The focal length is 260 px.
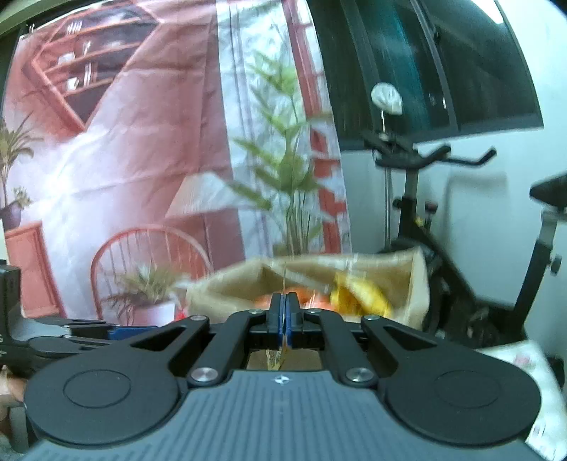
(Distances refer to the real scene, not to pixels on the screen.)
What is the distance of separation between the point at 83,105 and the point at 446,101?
1501mm

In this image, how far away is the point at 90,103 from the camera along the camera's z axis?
0.579 meters

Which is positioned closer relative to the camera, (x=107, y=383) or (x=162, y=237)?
(x=107, y=383)

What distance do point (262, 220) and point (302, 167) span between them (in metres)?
0.219

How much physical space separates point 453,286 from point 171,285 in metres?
0.956

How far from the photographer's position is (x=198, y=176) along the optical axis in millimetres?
739

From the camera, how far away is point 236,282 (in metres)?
0.429

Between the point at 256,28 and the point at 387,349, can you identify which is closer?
the point at 387,349

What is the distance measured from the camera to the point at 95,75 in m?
0.566

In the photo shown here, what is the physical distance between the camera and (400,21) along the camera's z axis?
1.112 m

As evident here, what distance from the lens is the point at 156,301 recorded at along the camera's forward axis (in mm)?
734

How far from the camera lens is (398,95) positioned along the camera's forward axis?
1.208 m

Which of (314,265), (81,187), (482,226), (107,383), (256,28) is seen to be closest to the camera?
(107,383)

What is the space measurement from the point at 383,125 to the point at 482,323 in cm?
119.5

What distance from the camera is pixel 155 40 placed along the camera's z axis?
2.013ft

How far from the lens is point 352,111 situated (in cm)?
141.9

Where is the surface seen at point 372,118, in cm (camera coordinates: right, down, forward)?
(55.4, -69.8, 143.5)

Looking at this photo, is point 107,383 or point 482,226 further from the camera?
point 482,226

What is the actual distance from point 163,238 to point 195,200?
147 millimetres

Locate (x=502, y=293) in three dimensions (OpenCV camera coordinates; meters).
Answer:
(0.910, 0.245, 0.785)

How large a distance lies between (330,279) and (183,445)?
0.403 meters

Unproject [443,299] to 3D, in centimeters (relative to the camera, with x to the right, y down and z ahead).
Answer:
(61.9, 25.0, 85.2)

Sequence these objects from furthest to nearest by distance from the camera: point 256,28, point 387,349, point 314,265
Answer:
point 256,28 > point 314,265 > point 387,349
